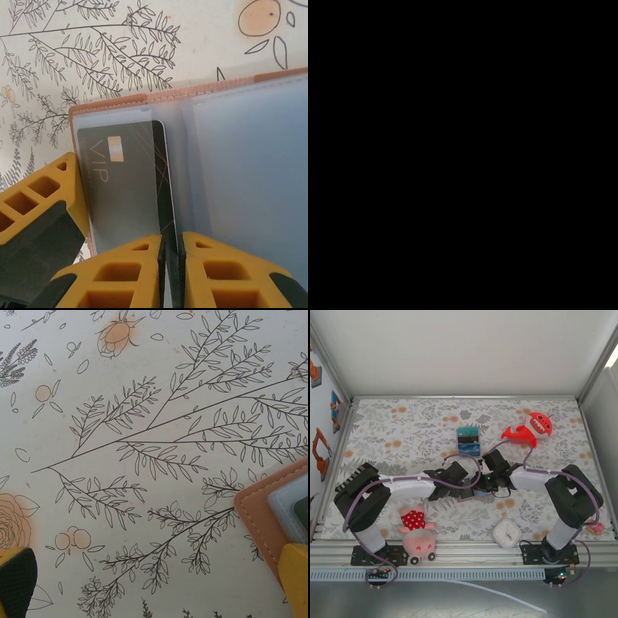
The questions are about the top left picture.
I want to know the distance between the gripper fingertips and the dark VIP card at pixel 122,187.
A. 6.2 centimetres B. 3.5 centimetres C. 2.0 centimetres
B.

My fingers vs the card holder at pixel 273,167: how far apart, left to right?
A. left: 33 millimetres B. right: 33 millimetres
B.

